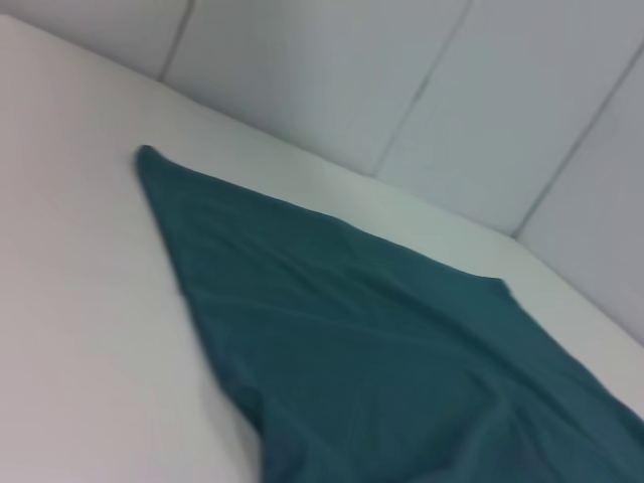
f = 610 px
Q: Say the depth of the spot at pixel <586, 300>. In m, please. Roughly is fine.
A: Around 1.13 metres.
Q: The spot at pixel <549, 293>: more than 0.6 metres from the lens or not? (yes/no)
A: Yes.
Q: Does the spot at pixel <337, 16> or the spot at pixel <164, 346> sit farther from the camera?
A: The spot at pixel <337, 16> lies farther out.
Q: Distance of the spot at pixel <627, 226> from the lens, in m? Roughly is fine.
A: That's 1.12 metres.
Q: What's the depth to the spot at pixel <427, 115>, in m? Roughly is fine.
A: Roughly 1.09 metres.
